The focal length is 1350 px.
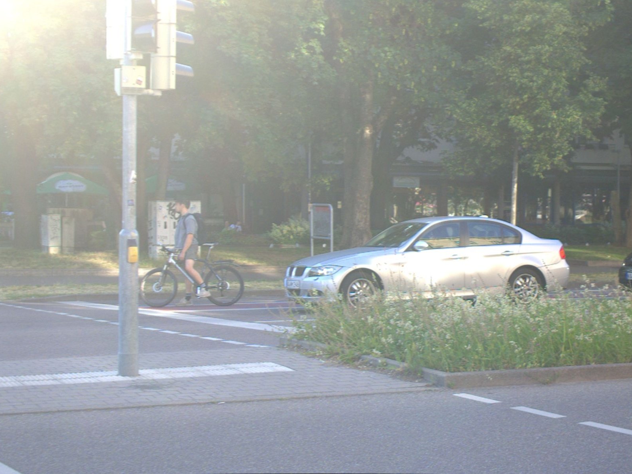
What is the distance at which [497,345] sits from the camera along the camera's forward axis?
451 inches

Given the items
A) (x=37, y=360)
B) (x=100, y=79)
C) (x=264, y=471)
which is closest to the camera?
(x=264, y=471)

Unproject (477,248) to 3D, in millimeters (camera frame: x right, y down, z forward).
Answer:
(2412, 175, 20184)

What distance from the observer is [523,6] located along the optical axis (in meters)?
29.4

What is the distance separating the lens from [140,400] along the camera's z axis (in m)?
9.94

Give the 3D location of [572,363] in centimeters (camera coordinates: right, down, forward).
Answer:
(212, 103, 1120)

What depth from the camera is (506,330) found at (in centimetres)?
1121

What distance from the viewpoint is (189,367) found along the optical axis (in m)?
11.7

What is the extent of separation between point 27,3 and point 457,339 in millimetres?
19798

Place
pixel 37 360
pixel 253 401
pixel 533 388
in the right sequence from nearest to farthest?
1. pixel 253 401
2. pixel 533 388
3. pixel 37 360

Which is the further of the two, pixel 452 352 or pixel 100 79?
pixel 100 79

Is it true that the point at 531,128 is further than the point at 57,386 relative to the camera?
Yes

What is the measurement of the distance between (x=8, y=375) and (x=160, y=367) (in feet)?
4.26

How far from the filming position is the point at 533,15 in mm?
29593

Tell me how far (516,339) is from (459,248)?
9.24 metres

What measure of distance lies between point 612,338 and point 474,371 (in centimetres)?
147

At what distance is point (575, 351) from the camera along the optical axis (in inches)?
449

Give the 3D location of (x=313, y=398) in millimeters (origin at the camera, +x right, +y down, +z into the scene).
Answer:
(-21, 1194, 10099)

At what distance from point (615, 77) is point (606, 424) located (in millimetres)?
26903

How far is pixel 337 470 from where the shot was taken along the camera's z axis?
7.68 metres

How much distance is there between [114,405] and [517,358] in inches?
132

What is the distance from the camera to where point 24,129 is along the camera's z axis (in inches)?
1296

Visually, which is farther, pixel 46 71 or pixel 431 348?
pixel 46 71
